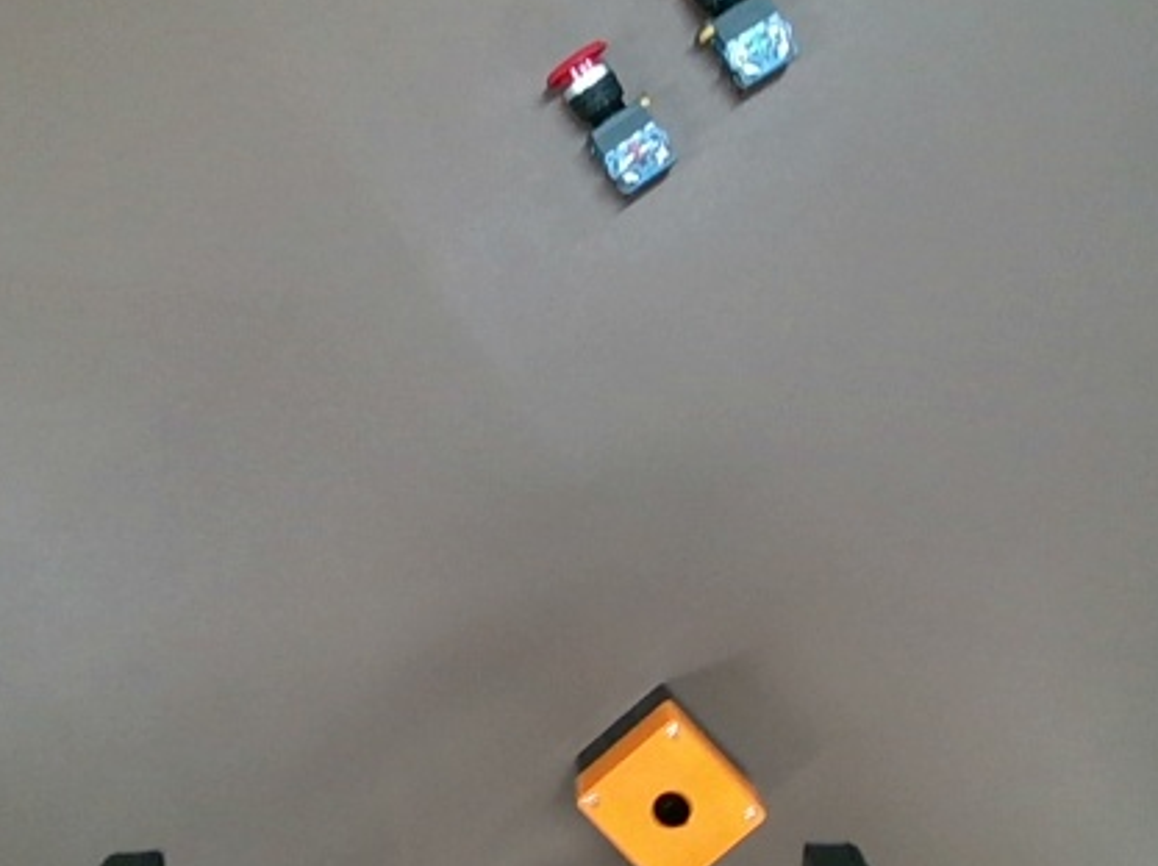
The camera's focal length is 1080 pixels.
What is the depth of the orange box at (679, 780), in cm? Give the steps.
Physical size ≈ 7.8 cm
Endpoints: (610, 840), (718, 748)
Size in pixels = √((718 − 610)² + (840 − 748)²) = 142 px
Depth = focal length × physical size / size in pixels = 1080 × 7.8 / 142 = 59.3 cm
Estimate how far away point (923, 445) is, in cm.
61.9
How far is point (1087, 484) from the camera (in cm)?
62.1
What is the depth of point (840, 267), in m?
0.605
